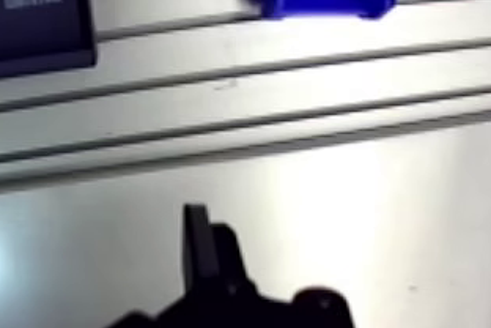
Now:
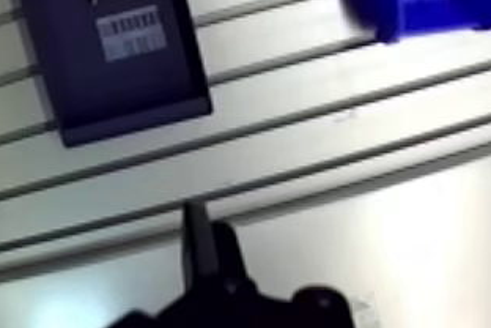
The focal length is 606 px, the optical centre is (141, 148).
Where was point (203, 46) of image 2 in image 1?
[95, 4]
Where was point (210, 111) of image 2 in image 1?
[94, 64]
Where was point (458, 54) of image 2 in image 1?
[344, 39]
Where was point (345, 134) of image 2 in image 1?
[225, 102]
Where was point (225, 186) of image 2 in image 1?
[105, 138]
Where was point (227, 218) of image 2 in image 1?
[105, 168]
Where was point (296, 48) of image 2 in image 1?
[184, 15]
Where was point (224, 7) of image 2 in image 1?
out of view
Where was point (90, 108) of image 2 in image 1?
out of view
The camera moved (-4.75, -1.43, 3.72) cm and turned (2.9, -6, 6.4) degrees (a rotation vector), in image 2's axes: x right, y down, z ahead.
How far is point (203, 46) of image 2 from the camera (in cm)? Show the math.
Match in image 1: (95, 4)
Lens distortion: small
With the camera's turn undone = (95, 4) rotated by (-2.9, 6, -6.4) degrees = (145, 39)
Parallax in x = 145 - 203 = -58 px
Pixels from centre = 145 - 141 = 4 px
Depth = (focal length * move right - pixels from centre * move ahead) / parallax = (606 * (-4.75) - 4 * 3.72) / (-58) = (-2878.5 - 14.88) / (-58) = -2893.38 / (-58) = 49.9 cm
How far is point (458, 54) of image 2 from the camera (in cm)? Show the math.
Match in image 1: (344, 39)
Lens distortion: too large to triangulate
Estimated depth: about 47.7 cm
